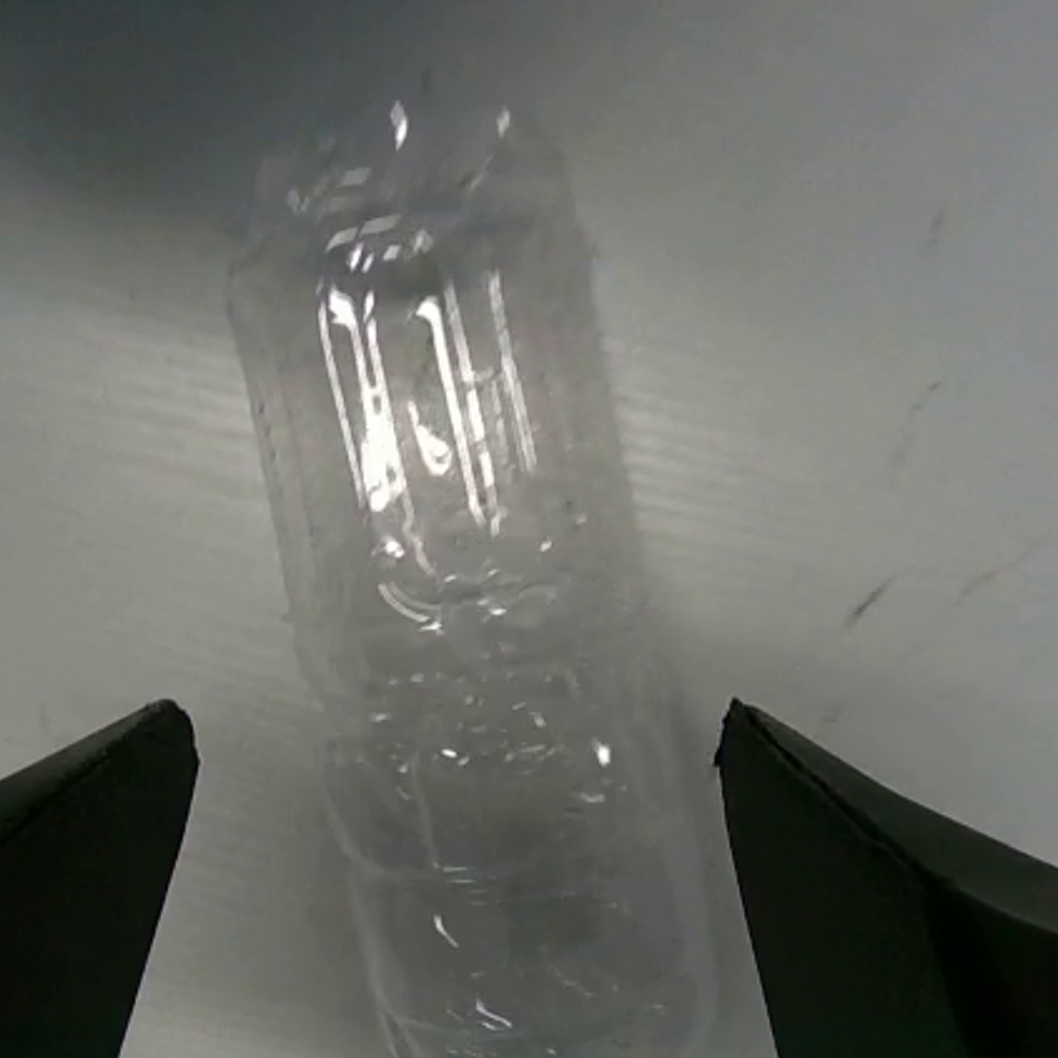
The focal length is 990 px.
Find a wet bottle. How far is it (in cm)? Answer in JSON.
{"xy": [515, 783], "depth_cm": 20.9}
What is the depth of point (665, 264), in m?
0.197
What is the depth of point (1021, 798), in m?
0.208
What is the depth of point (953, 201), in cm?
19.5
